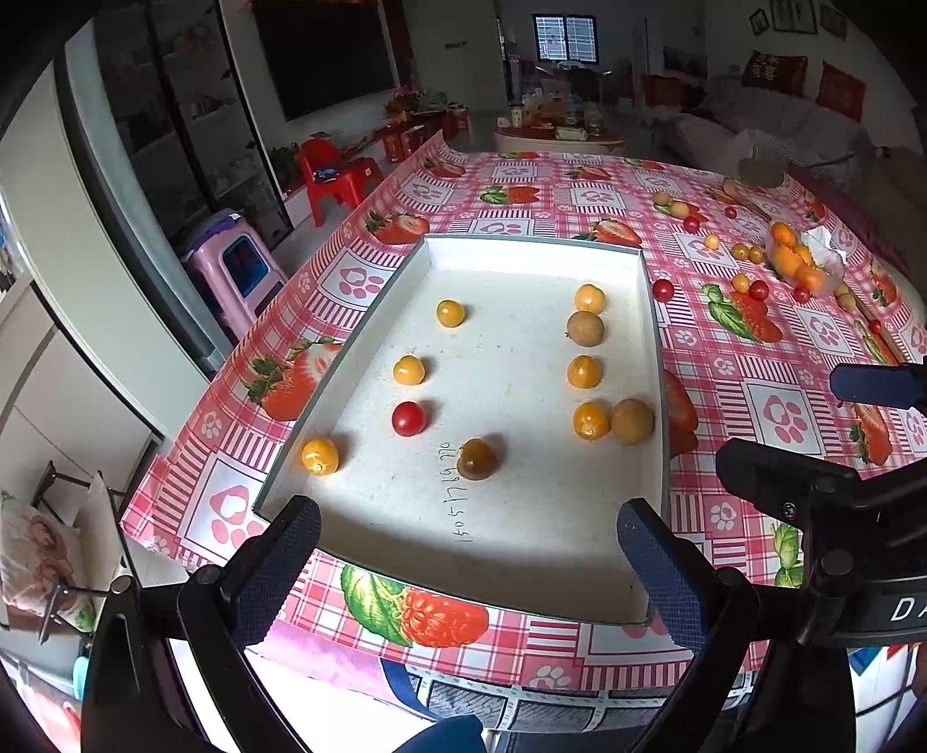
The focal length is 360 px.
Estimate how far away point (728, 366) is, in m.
0.226
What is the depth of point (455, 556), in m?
0.172
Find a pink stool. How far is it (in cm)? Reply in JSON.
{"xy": [238, 273], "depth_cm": 114.5}
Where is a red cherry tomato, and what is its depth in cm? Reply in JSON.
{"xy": [409, 419], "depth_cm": 20.9}
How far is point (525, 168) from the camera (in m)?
0.528
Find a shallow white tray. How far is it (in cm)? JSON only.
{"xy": [533, 249], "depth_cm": 30.2}
